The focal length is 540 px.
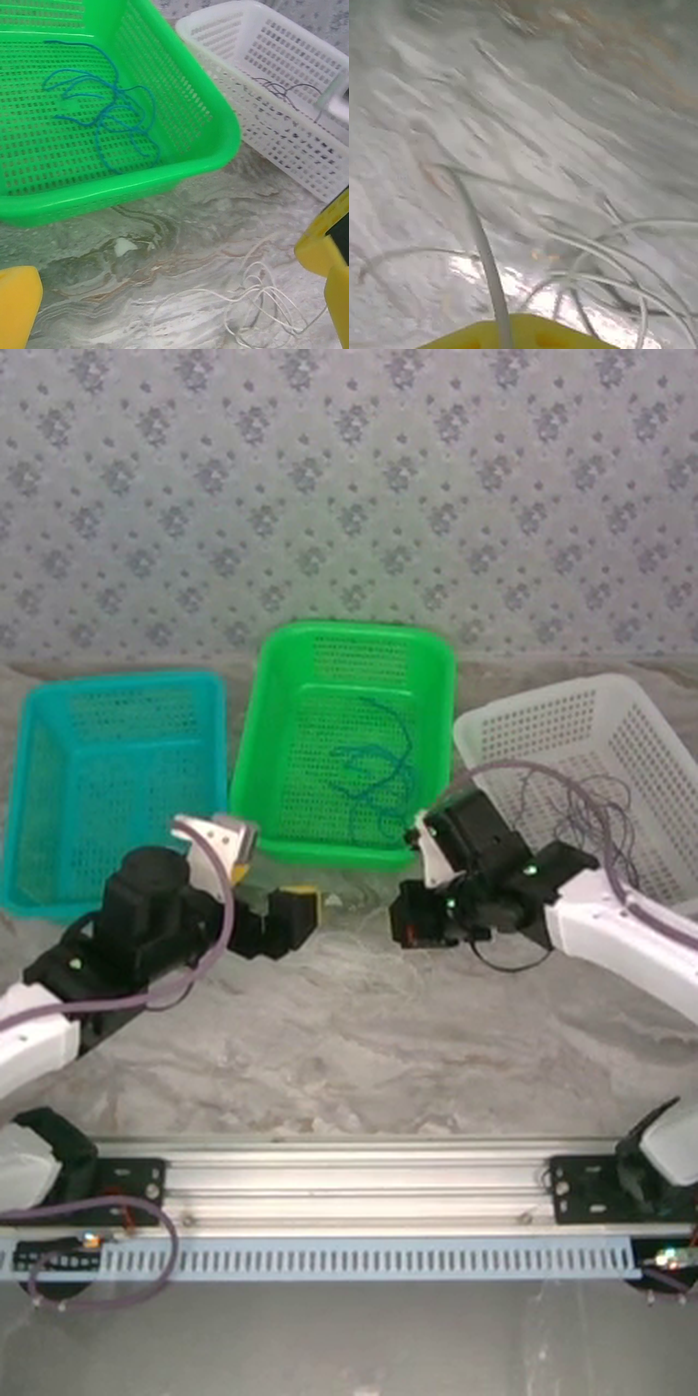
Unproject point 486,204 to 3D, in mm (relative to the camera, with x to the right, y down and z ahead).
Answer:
(-15, 12, 220)

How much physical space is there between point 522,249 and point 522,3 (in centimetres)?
9.5

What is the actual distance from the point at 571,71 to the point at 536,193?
48mm

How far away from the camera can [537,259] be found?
212 millimetres

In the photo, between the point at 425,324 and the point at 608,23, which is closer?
the point at 608,23

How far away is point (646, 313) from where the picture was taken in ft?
0.64

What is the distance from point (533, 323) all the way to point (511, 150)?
12.7cm

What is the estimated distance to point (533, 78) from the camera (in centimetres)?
20.5

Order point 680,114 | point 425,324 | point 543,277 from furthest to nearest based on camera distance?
point 425,324
point 543,277
point 680,114

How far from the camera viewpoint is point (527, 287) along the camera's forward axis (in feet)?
0.71

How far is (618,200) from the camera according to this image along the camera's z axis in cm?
19.6

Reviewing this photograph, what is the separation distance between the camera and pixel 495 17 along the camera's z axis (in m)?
0.21

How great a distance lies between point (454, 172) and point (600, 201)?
6.3 cm

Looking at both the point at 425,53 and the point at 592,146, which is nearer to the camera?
the point at 592,146

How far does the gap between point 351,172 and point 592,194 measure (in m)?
0.12

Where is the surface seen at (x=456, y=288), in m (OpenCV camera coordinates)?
(-0.029, 0.048, 0.231)

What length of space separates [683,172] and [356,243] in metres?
0.15

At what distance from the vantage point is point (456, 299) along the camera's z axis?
231 mm

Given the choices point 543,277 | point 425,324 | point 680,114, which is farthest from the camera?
point 425,324

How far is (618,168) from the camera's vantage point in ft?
0.64

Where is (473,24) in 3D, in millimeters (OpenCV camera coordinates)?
(-20, -60, 214)

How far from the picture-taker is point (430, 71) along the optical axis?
0.23m

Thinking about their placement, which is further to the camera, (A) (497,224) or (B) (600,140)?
(A) (497,224)
